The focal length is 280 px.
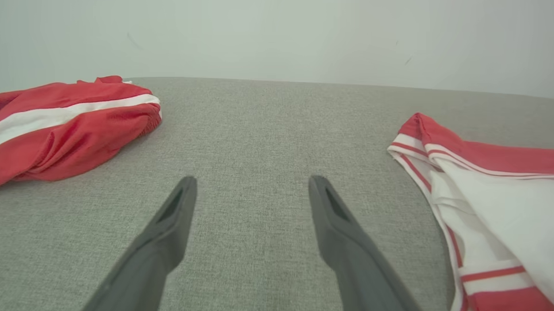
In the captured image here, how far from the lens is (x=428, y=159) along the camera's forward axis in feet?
0.807

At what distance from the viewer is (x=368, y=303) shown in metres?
0.065

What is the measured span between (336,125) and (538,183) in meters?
0.174

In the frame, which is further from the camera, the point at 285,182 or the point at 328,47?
the point at 328,47

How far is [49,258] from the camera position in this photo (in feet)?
0.553

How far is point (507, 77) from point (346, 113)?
0.513 m

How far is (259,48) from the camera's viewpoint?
60.3cm

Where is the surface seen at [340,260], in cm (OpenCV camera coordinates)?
(1.8, 3.1, 8.1)

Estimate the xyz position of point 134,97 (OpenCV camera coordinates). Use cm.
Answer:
(-15.6, -6.4, 29.2)

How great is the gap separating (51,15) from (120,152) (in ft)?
1.758

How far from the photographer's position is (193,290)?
163 millimetres

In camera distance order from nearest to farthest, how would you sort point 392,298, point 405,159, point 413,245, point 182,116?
point 392,298
point 413,245
point 405,159
point 182,116

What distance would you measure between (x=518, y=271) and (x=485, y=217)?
37mm

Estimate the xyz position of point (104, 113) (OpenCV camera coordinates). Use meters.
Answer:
(-0.152, -0.038, 0.231)

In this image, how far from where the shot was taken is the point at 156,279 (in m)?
0.070

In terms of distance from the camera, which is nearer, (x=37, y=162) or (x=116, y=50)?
(x=37, y=162)

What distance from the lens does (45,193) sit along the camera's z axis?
212 millimetres

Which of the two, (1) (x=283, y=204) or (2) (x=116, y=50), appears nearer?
(1) (x=283, y=204)

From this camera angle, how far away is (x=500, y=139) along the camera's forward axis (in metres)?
0.320

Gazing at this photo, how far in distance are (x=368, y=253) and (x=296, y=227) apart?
0.131m

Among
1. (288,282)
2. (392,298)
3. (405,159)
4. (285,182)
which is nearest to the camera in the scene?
(392,298)

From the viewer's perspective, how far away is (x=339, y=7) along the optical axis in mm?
568

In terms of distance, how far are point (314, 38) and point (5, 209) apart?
1.884ft
